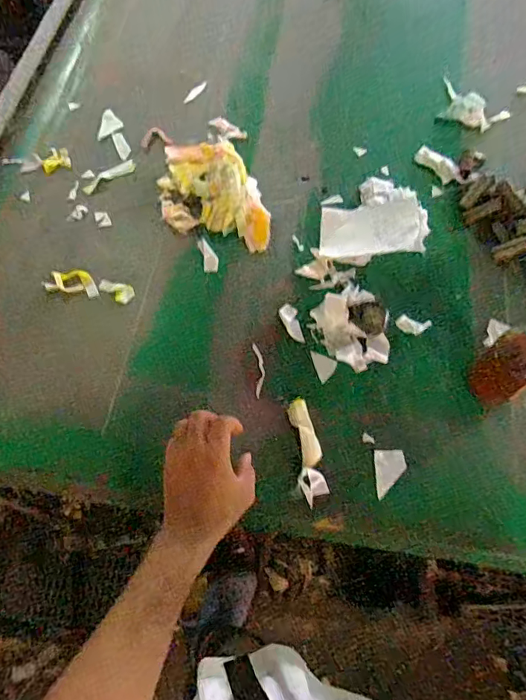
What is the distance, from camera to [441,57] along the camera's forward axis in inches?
40.15

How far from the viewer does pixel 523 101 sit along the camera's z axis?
3.226 ft

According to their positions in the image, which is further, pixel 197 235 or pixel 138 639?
pixel 197 235

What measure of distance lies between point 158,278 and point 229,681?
1.833 ft

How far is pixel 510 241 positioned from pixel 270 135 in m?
0.452

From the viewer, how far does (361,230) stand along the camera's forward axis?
0.795 m

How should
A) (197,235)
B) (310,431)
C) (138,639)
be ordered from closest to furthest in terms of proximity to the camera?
(138,639) → (310,431) → (197,235)

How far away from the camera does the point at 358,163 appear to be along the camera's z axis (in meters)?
0.893

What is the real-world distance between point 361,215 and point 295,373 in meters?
0.295

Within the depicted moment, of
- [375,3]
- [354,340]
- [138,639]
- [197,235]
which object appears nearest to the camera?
[138,639]

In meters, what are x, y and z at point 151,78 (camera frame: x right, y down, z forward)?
(-0.212, -0.509, 0.958)

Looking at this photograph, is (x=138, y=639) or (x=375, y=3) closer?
(x=138, y=639)

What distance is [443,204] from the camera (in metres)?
0.847

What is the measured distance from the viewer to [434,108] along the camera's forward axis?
94.9 cm

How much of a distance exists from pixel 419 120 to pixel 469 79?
0.141 meters

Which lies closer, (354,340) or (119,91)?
(354,340)

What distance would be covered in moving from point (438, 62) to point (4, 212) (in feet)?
2.812

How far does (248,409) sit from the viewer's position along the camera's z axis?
67.1 cm

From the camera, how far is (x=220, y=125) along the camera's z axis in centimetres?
89.8

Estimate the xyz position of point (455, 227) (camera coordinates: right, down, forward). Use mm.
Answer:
(310, -194, 822)

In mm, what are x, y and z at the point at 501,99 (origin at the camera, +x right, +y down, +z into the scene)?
(429, -449, 948)

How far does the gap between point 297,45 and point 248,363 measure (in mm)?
710

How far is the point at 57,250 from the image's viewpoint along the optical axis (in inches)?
30.63
